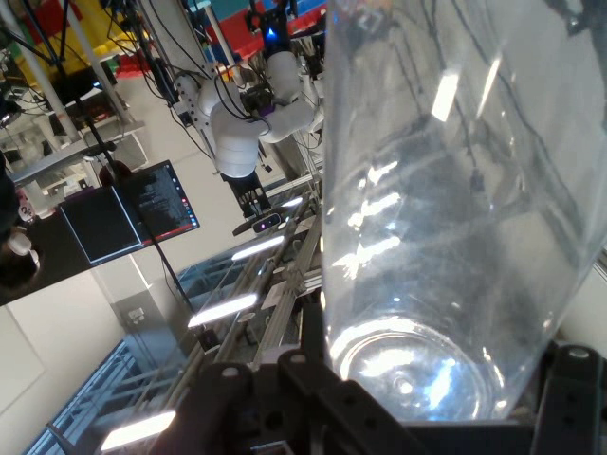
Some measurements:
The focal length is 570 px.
The range from the camera to pixel [126, 300] is 6.04 m.
The scene depth at pixel [124, 194] is 2.48 m.
Of the two, pixel [60, 353] and pixel [152, 256], the one nearest the camera is pixel [60, 353].
The scene depth at pixel [15, 414] is 4.02 m.
